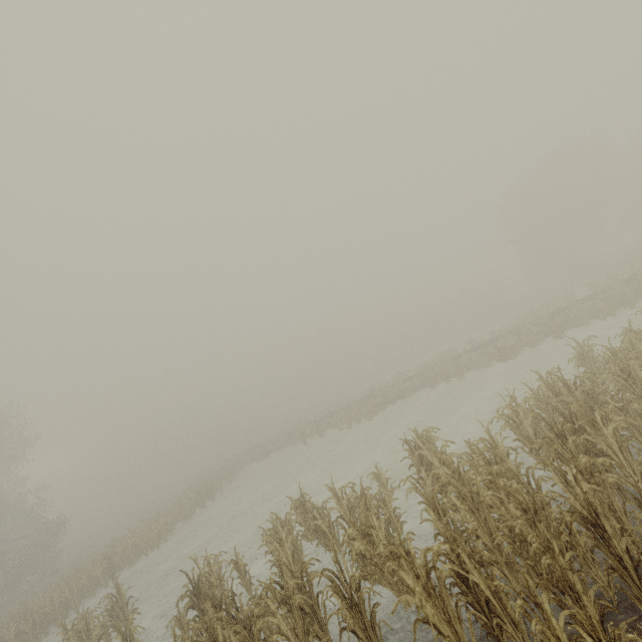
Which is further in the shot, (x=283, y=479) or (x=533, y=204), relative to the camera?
(x=533, y=204)

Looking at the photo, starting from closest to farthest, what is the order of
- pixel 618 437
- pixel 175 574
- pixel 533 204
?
pixel 618 437
pixel 175 574
pixel 533 204

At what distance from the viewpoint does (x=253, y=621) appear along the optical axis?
6.20 m

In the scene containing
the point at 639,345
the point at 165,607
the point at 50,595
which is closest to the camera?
the point at 639,345

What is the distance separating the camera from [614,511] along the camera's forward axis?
4645 mm

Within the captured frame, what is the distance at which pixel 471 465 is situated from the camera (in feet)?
20.6

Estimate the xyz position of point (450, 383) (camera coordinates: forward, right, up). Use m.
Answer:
(25.09, 10.16, -4.90)

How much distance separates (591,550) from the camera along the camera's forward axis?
4434 millimetres

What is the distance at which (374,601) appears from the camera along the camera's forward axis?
6867 mm

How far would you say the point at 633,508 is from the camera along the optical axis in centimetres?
562

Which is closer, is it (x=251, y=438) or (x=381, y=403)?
(x=381, y=403)

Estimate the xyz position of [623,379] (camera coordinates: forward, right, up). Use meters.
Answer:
(7.03, 6.62, -1.28)

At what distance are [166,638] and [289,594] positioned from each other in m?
7.49

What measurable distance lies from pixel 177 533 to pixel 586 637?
27963mm

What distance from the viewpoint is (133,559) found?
70.4 ft

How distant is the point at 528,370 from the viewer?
1759 centimetres

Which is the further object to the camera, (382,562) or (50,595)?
(50,595)

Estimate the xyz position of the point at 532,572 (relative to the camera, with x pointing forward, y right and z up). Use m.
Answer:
(4.88, 3.21, -3.82)

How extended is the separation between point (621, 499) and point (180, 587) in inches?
622

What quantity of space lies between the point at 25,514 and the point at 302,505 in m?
33.4

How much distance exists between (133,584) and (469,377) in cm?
2422

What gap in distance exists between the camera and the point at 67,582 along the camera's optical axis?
61.1ft
